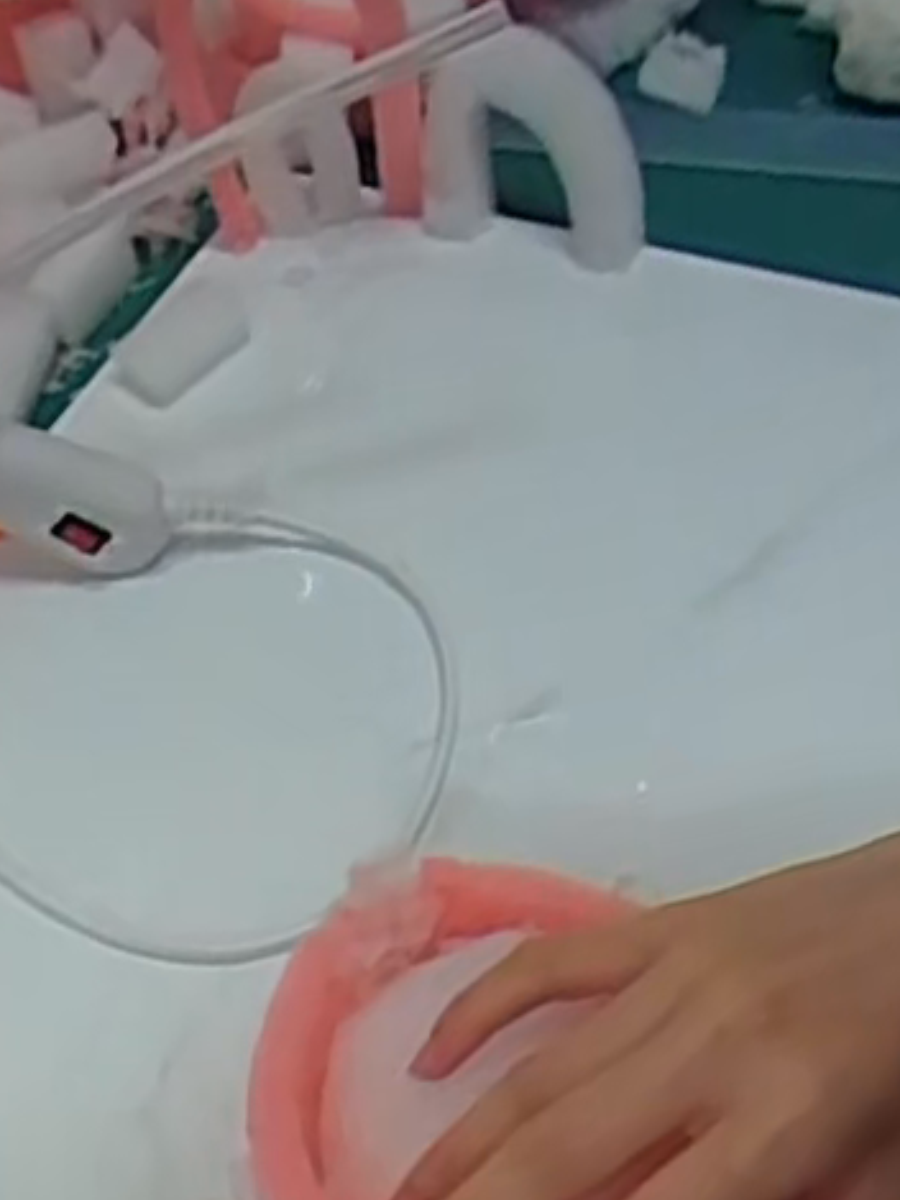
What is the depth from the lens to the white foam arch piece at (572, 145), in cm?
53.1
